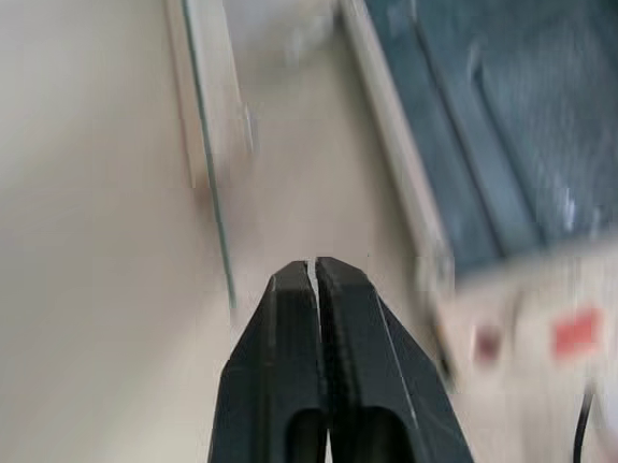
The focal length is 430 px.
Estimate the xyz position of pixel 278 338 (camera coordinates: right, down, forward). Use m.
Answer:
(-0.005, 0.017, 0.066)

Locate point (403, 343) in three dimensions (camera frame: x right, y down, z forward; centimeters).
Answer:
(1.5, 1.8, 6.8)

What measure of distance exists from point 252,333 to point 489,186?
191 millimetres

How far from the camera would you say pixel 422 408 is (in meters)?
0.059

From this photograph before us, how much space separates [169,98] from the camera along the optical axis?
0.681ft

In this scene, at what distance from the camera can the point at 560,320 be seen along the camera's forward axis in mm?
190

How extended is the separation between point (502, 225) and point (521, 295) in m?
0.037

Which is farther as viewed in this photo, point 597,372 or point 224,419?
point 597,372

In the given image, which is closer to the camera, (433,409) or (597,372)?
(433,409)

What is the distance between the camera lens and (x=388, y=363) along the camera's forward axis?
63 mm

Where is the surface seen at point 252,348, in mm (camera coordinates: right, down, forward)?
(-9, 18, 66)

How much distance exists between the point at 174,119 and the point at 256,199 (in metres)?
0.055

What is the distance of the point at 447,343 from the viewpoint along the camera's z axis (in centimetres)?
22.4

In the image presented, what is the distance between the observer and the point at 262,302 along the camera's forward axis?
0.247 ft

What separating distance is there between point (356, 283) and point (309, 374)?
0.023 m

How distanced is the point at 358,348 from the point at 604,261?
170 mm

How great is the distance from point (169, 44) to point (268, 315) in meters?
0.202

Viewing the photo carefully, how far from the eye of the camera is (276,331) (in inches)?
2.64

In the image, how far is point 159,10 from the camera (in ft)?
0.752

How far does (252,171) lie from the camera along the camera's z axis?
220 millimetres
